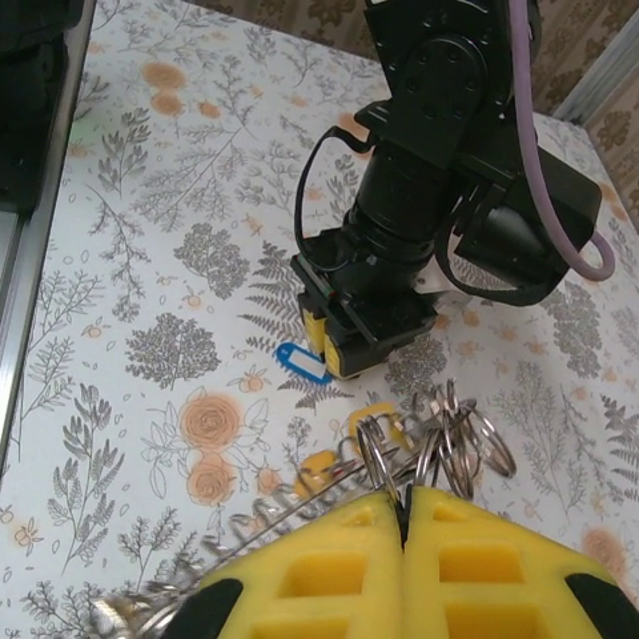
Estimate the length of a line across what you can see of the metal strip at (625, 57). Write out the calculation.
Physical size: about 5.6 cm
Endpoints: (610, 44), (636, 67)
Size in pixels = sqrt((636 - 610)^2 + (67 - 44)^2) = 35 px
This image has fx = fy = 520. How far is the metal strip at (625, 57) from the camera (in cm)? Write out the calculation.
Distance from the camera = focal length * physical size / size in pixels = 520 * 5.6 / 35 = 83.2 cm
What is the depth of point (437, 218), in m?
0.291
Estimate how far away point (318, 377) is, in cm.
41.0
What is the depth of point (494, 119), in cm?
23.8
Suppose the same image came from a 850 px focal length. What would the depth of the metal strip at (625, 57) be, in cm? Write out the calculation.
Distance from the camera = focal length * physical size / size in pixels = 850 * 5.6 / 35 = 136.0 cm
